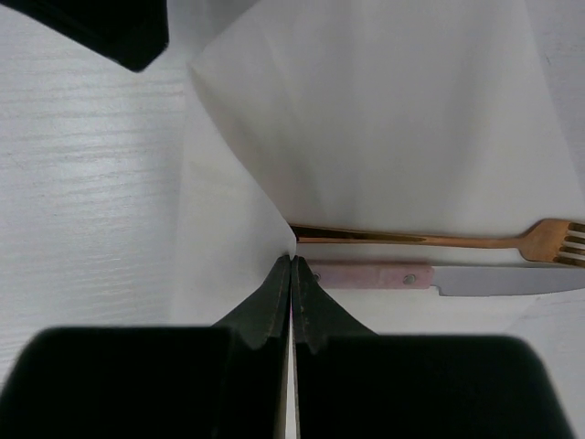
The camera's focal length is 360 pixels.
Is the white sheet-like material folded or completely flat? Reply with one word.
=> Folded
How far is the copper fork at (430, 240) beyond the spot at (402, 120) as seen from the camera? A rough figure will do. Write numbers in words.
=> three centimetres
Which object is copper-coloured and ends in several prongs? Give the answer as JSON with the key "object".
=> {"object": "fork"}
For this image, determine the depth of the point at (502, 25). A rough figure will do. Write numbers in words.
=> fourteen centimetres
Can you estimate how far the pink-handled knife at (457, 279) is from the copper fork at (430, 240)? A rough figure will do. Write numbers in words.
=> four centimetres
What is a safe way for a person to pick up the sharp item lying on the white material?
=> Hold it by the handle and keep fingers away from the blade.
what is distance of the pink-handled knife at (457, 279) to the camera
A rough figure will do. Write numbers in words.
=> twenty centimetres
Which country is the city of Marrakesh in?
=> Marrakesh is in Morocco.
